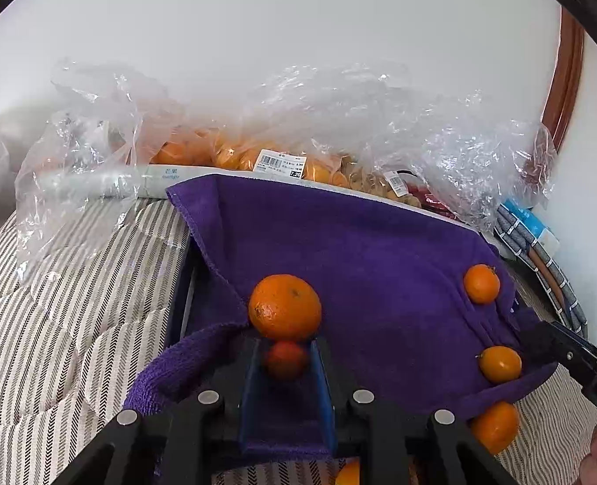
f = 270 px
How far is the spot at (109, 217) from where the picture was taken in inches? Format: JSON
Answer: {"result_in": 8.1}
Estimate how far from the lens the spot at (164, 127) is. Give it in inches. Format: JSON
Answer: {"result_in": 9.7}
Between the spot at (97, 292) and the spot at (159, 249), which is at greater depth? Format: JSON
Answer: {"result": "spot at (159, 249)"}
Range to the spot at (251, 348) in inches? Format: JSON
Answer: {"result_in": 3.9}
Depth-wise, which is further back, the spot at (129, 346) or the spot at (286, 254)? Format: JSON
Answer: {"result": "spot at (286, 254)"}
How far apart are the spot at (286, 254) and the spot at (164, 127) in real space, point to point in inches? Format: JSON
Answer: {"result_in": 7.6}
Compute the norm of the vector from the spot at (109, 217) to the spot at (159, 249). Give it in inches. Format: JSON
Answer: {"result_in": 2.9}
